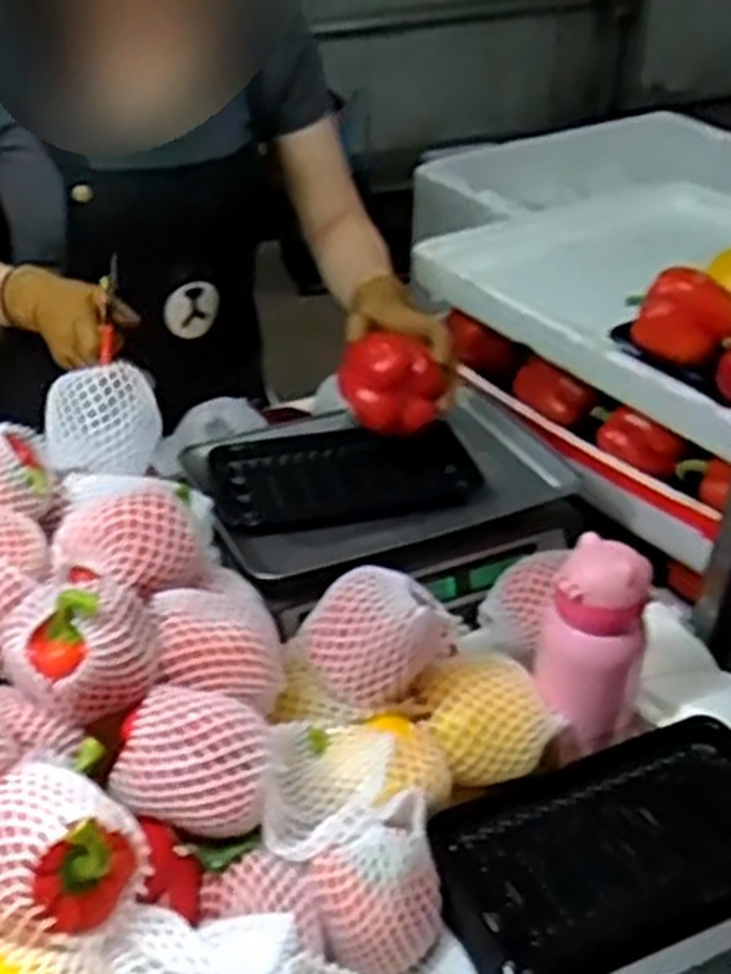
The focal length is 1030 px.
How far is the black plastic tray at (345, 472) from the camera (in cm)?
97.2
